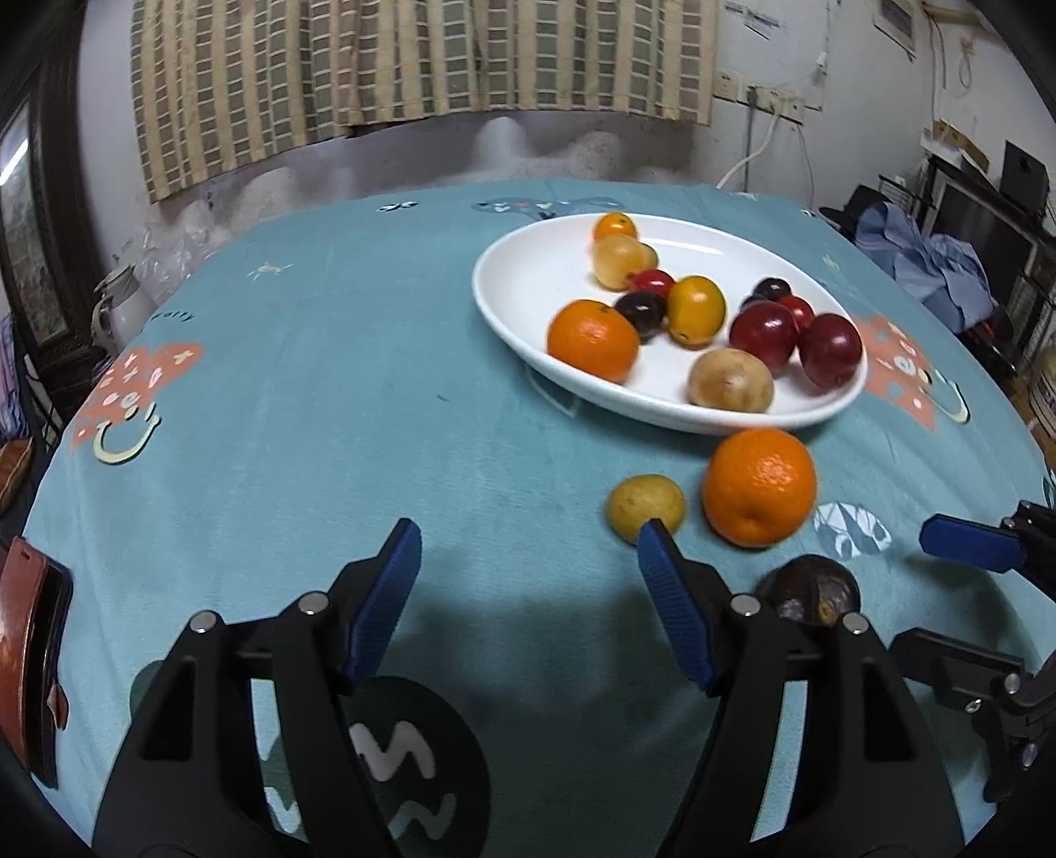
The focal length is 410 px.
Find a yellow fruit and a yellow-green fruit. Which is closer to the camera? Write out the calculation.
Yellow fruit: pixel (694, 302), depth ≈ 20.5 cm
Yellow-green fruit: pixel (643, 499), depth ≈ 13.5 cm
Comparison: 13.5 < 20.5
Closer: yellow-green fruit
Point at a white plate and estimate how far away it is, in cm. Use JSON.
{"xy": [536, 269], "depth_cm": 27.6}
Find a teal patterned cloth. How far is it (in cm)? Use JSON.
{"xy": [328, 383], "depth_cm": 20.7}
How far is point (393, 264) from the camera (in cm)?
30.7
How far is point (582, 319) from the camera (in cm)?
17.6
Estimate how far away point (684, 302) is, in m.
0.207
